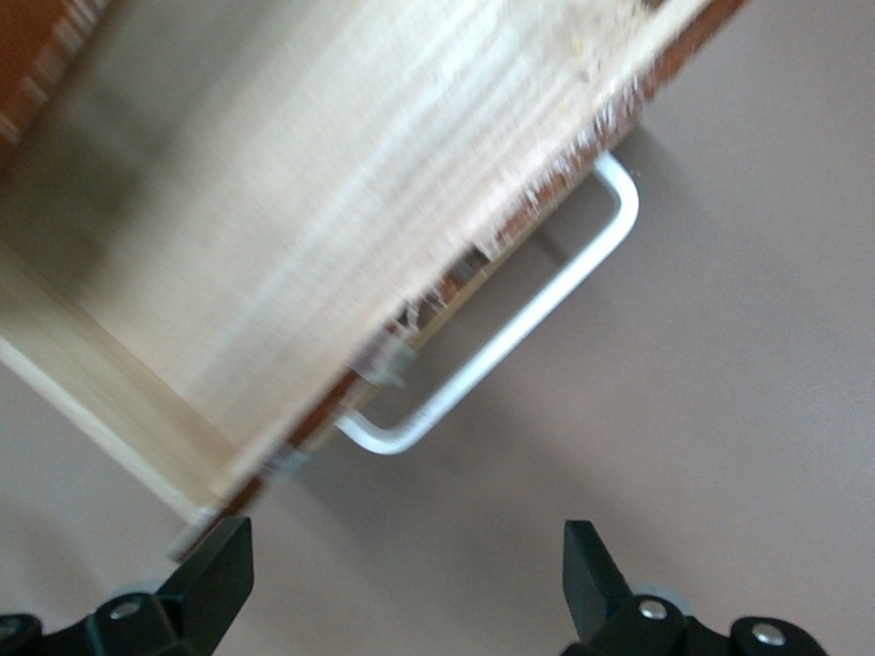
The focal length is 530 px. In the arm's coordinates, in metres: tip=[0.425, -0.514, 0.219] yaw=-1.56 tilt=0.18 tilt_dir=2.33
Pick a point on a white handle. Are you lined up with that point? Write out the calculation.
White handle: at (393, 440)
Going straight down, the gripper lands at: (470, 353)
Gap right in the image ≈ -0.024 m
Gap up in the image ≈ -0.007 m
Image right, in the arm's axes = (cos(yaw), sin(yaw)) = (cos(-1.56), sin(-1.56)) = (0.011, -1.000)
Image up, in the arm's axes = (-sin(yaw), cos(yaw)) = (1.000, 0.011)
Move = gap right × image right + gap up × image up = -0.024 × (0.011, -1.000) + (-0.007) × (1.000, 0.011) = (-0.007, 0.024) m
New position = tip + move = (0.425, -0.514) + (-0.007, 0.024) = (0.418, -0.490) m
Length of the move = √((-0.007)² + 0.024²) = 0.025 m
Lined up (within 0.02 m)? 0.025 ≥ 0.02, so no
